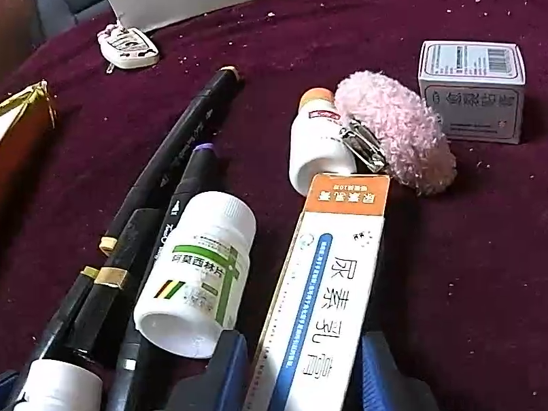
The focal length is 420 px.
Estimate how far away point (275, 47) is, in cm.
28.1
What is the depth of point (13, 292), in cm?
20.2
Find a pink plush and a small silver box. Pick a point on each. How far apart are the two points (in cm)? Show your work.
Pink plush: at (401, 120), depth ≈ 14.1 cm
Small silver box: at (473, 83), depth ≈ 15.2 cm
Gap in the image plane ≈ 4.1 cm
Depth gap = 15.2 - 14.1 = 1.1 cm
Total distance = sqrt(gap in the image plane^2 + depth gap^2) = sqrt(4.1^2 + 1.1^2) = 4.2 cm
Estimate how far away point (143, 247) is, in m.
0.172
